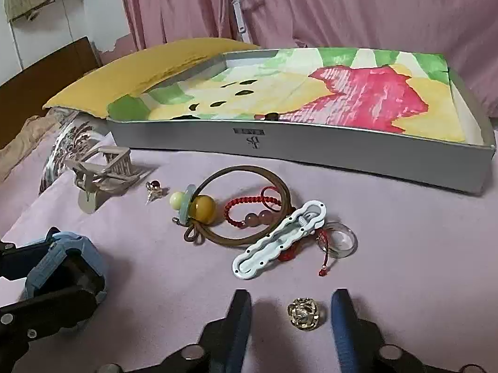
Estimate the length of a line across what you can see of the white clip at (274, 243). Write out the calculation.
True span ~ 5.8 cm
Opposite edges: (234, 274), (324, 206)
Span in the image = sqrt((324 - 234)**2 + (274 - 206)**2) = 113 px
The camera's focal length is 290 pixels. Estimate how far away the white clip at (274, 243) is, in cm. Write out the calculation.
Distance = focal length * true span / span in the image = 290 * 5.8 / 113 = 14.9 cm
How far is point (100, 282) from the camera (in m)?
0.13
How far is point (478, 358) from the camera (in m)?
0.10
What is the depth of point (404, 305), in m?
0.12
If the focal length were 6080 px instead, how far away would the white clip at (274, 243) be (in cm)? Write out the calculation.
Distance = focal length * true span / span in the image = 6080 * 5.8 / 113 = 312.1 cm
